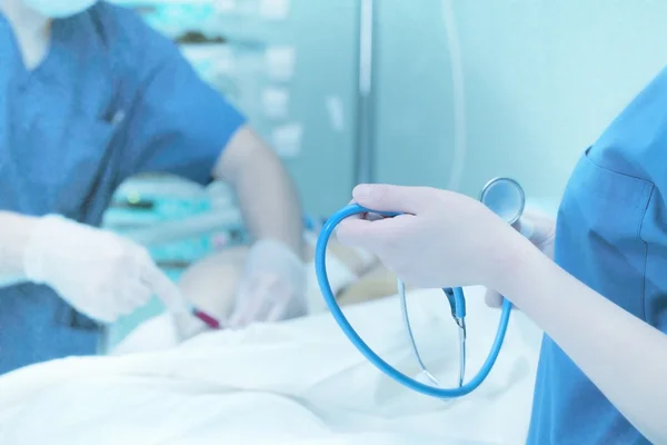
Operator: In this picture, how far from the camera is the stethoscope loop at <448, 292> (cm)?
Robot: 109.5 cm
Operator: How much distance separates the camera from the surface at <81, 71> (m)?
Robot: 1.459 m
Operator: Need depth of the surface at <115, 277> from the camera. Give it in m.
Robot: 1.348 m
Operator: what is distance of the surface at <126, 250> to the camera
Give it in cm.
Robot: 135.5 cm
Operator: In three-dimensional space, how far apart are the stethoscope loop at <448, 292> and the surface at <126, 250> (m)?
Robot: 0.473 m
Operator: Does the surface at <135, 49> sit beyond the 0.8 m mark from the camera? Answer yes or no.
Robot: Yes
